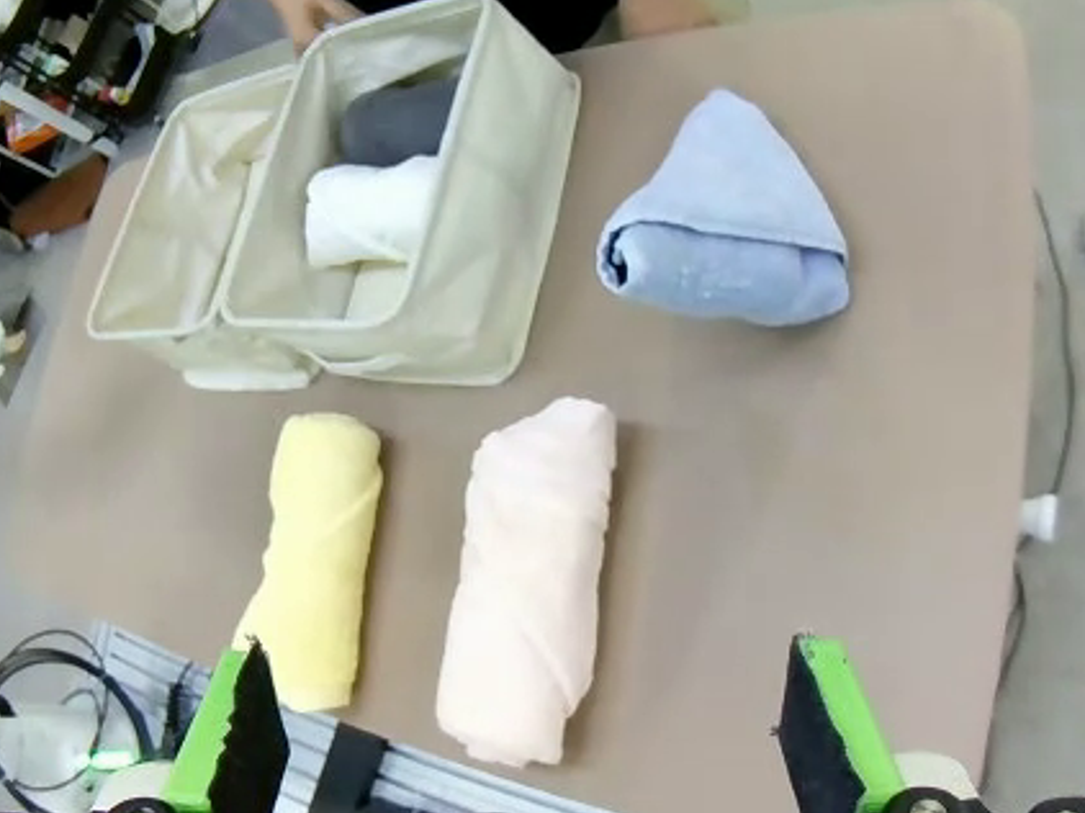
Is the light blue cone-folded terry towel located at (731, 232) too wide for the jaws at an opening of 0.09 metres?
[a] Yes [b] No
a
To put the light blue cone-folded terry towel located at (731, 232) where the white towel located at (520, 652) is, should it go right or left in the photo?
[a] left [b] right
a
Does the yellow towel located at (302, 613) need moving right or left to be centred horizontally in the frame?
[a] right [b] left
a
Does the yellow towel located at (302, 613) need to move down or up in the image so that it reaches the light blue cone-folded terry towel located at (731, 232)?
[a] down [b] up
b
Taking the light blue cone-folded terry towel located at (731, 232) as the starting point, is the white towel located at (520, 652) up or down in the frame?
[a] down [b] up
a
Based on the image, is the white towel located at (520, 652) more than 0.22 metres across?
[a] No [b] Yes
a
